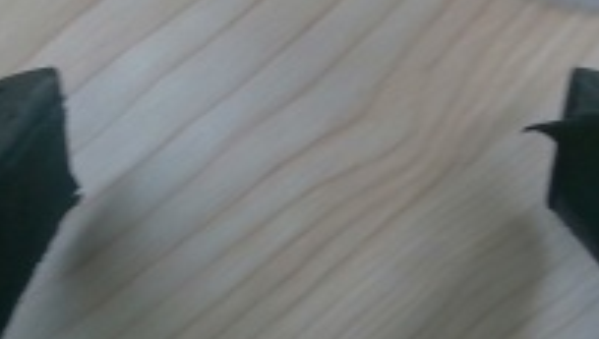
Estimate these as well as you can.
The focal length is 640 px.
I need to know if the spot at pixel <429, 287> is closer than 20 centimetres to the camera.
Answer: yep
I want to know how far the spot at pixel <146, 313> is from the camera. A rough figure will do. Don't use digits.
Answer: ten centimetres
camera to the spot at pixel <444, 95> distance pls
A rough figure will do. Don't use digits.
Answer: twelve centimetres
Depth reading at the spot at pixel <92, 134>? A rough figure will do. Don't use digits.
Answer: eleven centimetres
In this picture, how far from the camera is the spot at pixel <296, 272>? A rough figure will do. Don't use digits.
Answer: ten centimetres
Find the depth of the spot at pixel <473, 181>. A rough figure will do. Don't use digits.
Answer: eleven centimetres
